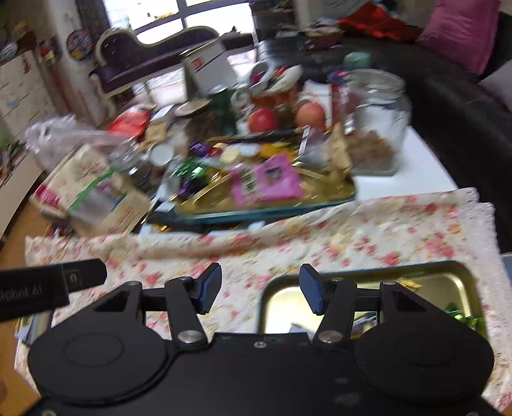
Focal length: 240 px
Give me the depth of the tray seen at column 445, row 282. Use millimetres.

260

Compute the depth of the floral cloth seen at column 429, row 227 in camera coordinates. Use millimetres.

328

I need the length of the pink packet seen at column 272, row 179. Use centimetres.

10.7

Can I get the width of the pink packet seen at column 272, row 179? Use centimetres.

6.1

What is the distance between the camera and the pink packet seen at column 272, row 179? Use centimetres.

36.6

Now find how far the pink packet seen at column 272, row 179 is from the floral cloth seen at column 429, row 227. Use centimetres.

27.6

